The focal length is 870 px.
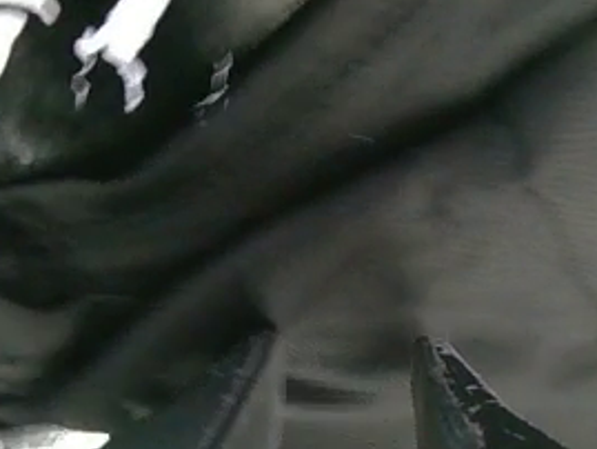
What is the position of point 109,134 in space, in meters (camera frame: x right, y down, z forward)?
(-0.025, -0.012, 0.117)

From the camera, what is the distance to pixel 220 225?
0.131 metres

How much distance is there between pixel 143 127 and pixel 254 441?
0.145 feet

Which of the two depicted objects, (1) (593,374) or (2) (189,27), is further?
(1) (593,374)

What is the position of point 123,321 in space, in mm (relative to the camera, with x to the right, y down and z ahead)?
(-27, 15, 136)

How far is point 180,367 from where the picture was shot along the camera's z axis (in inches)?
5.58

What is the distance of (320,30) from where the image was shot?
11.6 cm

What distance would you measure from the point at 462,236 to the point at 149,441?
2.65 inches

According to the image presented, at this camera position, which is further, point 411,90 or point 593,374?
point 593,374

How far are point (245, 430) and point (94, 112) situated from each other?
0.045 m

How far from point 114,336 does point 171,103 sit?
4.1 centimetres

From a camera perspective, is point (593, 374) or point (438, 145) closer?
point (438, 145)

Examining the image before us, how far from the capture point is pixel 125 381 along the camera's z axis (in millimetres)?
140

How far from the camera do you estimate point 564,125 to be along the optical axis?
0.134m

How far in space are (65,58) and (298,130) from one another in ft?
0.109

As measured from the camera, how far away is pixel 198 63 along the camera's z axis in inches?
4.50

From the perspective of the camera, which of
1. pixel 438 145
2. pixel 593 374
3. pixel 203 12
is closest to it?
pixel 203 12

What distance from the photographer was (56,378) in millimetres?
138

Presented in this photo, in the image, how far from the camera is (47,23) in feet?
0.346

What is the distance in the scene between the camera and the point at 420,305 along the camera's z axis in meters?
0.151

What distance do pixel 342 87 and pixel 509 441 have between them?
5.4 centimetres

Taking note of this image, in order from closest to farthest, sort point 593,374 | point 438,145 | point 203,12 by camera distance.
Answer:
point 203,12 < point 438,145 < point 593,374

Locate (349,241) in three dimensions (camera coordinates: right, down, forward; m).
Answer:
(0.008, 0.003, 0.137)
